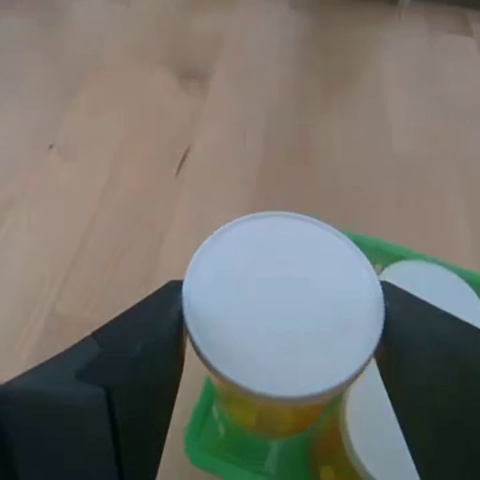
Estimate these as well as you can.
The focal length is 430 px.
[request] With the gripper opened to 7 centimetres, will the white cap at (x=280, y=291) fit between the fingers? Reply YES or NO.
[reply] YES
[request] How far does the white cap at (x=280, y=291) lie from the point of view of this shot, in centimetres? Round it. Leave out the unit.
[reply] 10
